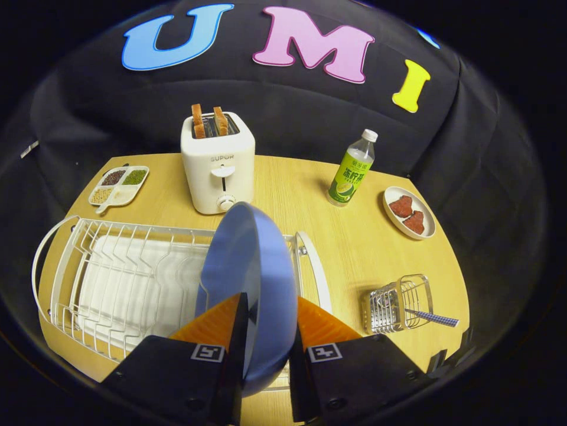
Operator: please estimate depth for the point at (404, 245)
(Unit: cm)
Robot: Looks like 41.1 centimeters.
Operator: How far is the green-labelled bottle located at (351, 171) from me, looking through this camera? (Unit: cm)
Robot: Approximately 38.1 centimeters.
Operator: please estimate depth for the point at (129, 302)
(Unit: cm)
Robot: It's 19.5 centimeters away.
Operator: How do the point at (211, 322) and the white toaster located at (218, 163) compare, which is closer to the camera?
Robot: The point at (211, 322).
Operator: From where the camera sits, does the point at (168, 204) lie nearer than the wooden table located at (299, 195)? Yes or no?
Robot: yes
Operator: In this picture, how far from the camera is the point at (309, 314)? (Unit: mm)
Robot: 102 millimeters or so.
